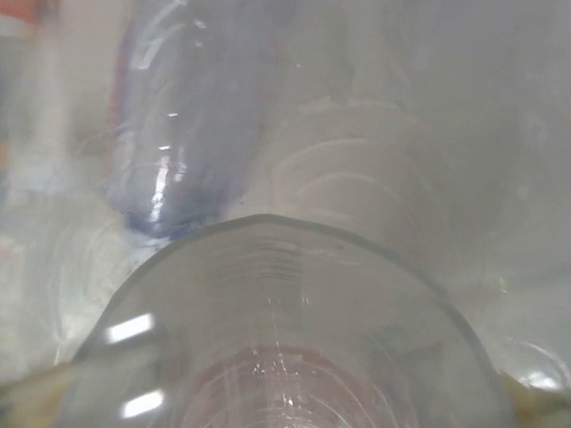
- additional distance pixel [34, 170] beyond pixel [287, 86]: 9cm.
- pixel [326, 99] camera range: 17cm.
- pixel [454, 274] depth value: 15cm.
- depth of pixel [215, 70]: 19cm.
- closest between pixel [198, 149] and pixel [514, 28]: Pixel [514, 28].
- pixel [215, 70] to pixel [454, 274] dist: 13cm.
